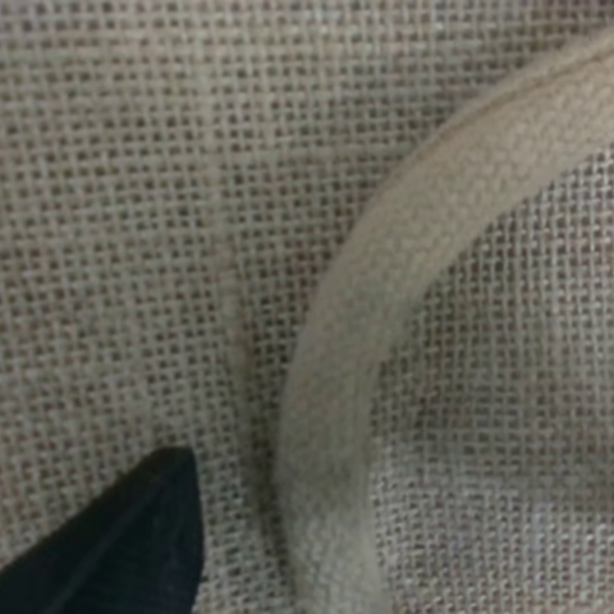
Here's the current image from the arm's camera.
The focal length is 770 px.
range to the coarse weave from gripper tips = 2.6 inches
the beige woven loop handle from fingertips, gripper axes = right by 0.6 inches, up by 2.1 inches, forward by 0.8 inches
